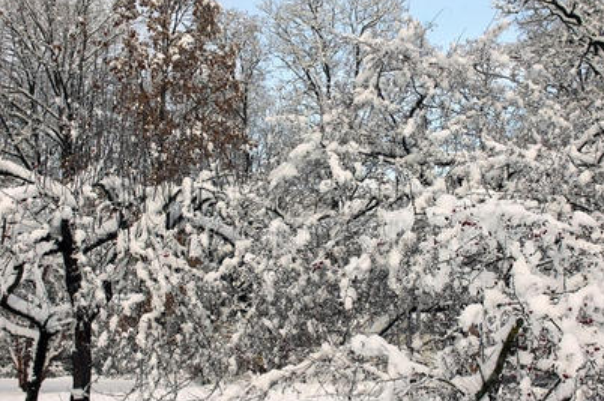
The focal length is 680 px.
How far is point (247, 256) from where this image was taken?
8.07 m

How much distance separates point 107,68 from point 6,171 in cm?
305

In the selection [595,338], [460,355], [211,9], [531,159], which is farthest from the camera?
[211,9]

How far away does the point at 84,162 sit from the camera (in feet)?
31.6

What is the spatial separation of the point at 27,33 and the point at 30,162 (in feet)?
32.5

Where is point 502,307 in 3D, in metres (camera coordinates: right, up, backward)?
(1.43, -0.76, -4.78)

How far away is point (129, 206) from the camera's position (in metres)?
9.66

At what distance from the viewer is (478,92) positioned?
336 inches

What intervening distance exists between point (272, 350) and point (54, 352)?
9.66 m

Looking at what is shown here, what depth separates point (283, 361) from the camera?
332 inches

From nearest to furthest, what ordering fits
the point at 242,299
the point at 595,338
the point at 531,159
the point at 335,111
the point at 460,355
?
the point at 595,338 < the point at 460,355 < the point at 531,159 < the point at 335,111 < the point at 242,299

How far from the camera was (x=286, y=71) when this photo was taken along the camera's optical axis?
74.3 ft

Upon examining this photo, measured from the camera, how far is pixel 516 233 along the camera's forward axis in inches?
198

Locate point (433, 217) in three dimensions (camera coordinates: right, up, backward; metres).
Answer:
(1.01, -0.13, -5.18)

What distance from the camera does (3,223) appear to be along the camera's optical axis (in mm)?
8720

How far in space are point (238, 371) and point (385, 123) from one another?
377 cm

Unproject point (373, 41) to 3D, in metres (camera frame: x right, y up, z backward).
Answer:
(0.87, 1.93, -8.27)

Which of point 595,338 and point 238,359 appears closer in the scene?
point 595,338

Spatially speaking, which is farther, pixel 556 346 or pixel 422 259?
pixel 422 259

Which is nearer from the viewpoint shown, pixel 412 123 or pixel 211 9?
pixel 412 123

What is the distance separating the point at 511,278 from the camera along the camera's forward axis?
481 centimetres

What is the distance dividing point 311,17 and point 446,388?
18129 millimetres

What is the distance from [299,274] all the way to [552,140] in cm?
339
